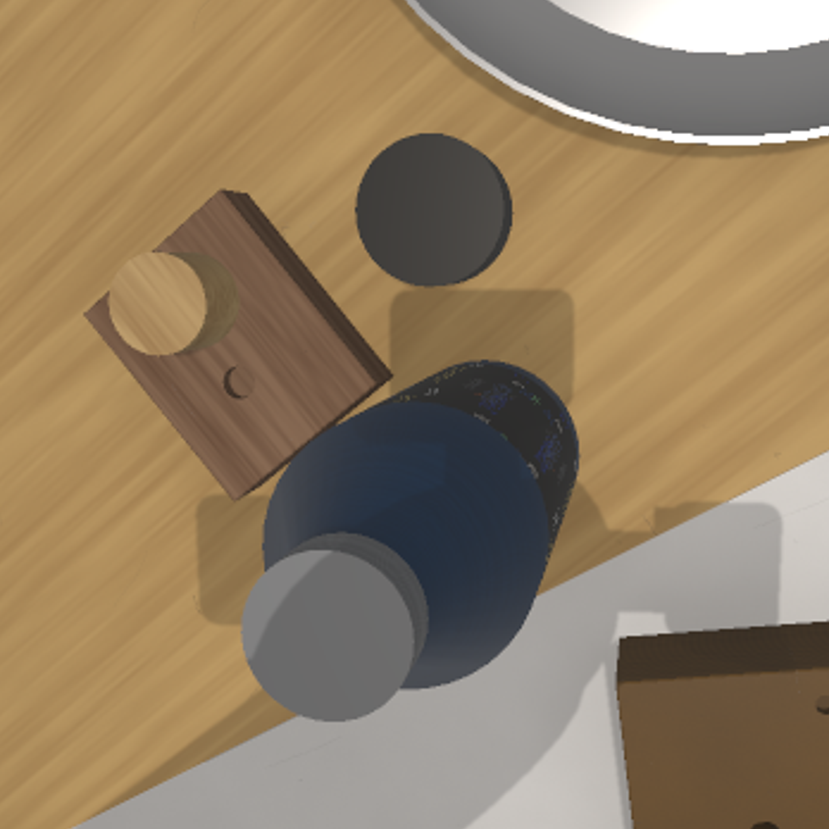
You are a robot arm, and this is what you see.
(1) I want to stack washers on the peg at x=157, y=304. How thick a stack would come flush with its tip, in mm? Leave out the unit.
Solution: 28
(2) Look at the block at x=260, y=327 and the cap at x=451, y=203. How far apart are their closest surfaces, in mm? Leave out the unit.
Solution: 23
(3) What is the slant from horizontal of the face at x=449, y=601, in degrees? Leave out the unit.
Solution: 66
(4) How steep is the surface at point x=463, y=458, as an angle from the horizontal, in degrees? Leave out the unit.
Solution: 66
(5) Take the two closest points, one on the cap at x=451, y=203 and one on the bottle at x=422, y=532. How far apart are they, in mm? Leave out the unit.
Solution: 25
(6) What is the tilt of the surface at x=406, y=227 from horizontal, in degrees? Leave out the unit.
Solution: 0
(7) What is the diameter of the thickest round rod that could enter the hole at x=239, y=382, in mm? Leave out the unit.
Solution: 10
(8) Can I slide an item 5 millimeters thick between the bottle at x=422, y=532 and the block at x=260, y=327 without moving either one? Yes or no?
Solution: yes
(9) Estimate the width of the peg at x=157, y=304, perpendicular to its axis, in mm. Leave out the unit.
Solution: 30
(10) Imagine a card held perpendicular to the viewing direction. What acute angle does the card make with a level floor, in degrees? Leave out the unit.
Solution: 13
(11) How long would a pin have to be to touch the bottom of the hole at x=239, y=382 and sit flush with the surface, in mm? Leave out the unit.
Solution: 6
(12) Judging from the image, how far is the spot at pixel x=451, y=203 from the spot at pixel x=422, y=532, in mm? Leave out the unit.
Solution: 160
